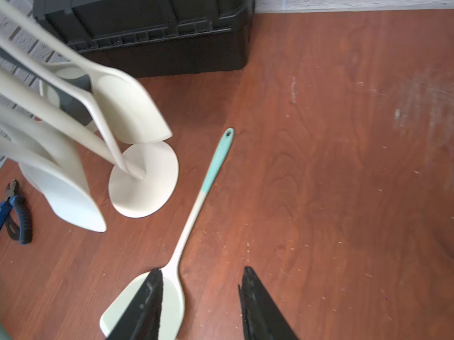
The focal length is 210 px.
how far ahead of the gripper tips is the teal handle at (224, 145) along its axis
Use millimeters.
256
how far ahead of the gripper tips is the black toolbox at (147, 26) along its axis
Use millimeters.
348
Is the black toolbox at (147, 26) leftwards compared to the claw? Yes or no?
yes
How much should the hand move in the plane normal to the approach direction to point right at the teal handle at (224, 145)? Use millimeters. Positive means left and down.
-33, 44
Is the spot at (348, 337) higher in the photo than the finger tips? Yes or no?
no
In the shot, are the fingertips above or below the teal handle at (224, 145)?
below
